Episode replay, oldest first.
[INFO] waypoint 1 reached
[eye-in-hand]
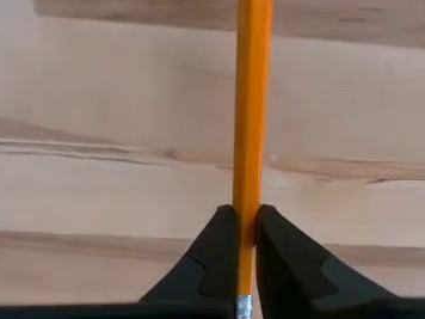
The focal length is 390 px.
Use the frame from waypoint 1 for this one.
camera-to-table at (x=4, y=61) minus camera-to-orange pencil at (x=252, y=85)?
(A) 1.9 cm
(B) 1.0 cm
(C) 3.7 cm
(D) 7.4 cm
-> C
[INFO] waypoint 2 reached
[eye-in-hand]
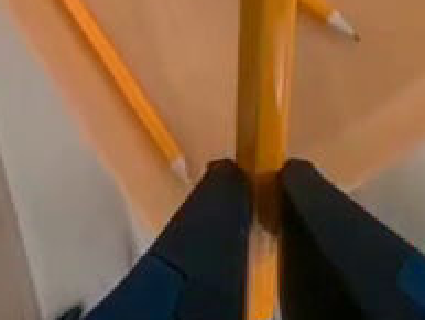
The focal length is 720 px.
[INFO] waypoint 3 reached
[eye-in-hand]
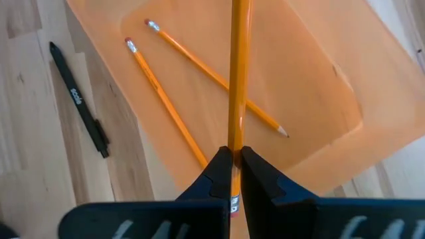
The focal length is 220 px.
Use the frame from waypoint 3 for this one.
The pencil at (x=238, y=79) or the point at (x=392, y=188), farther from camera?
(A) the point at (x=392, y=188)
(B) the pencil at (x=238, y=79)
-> A
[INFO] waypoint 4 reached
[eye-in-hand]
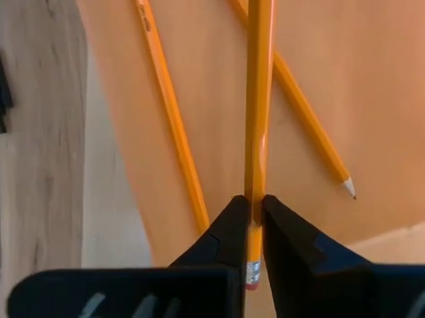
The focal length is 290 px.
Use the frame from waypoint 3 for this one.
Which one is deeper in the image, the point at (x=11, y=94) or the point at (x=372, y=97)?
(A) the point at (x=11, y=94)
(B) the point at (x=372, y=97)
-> A
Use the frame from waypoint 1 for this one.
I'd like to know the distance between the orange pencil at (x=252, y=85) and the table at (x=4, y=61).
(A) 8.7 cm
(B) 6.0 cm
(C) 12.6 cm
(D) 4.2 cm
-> A
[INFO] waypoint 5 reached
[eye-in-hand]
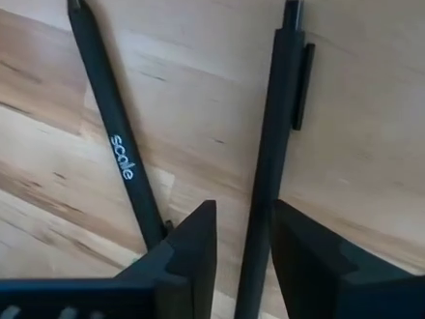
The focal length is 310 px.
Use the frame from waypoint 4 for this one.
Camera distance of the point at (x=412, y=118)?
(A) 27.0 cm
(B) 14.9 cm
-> B
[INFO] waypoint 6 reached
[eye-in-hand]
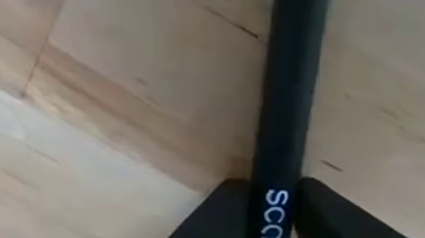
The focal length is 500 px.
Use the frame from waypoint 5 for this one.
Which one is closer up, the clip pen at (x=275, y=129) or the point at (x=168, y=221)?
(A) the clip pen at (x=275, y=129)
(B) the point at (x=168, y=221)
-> A
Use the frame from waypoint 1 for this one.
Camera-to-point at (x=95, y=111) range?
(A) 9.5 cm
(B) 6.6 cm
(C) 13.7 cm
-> C
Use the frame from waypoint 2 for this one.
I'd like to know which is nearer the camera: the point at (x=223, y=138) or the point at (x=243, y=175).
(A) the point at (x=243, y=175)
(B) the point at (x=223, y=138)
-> A
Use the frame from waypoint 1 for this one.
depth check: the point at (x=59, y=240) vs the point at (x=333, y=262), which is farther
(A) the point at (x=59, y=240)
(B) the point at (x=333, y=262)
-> A
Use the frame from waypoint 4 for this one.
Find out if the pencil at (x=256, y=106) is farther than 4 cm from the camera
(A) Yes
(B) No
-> A
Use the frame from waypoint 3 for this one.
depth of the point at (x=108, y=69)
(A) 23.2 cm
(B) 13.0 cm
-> A
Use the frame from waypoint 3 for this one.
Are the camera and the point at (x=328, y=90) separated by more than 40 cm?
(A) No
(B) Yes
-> A
